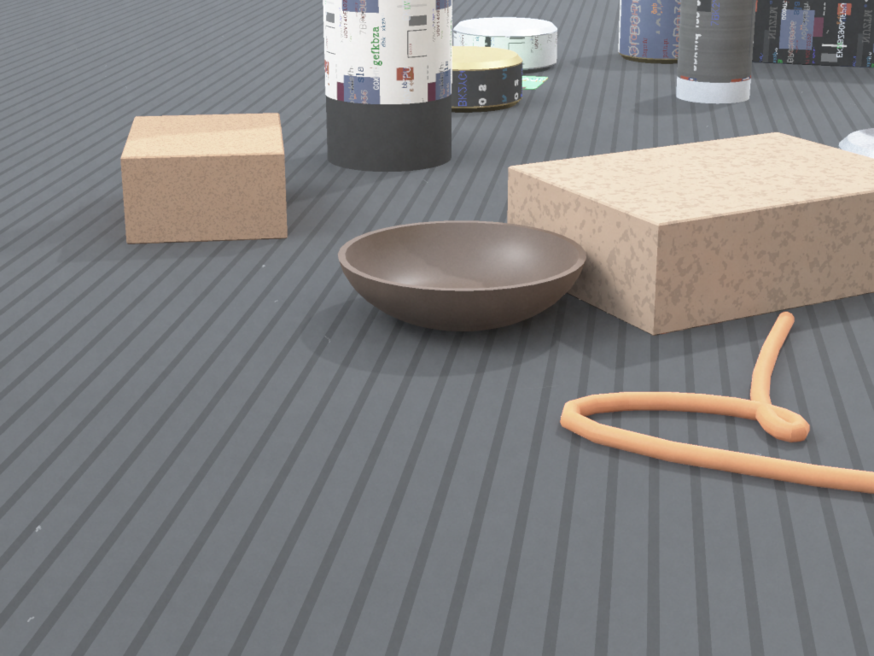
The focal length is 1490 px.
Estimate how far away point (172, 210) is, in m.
0.73
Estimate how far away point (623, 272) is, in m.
0.62
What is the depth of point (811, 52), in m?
1.24
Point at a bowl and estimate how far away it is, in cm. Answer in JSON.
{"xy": [462, 267], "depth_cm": 66.4}
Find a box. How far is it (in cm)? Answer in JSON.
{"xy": [204, 178], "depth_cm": 72.7}
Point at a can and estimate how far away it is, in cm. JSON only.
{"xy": [513, 37], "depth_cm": 118.7}
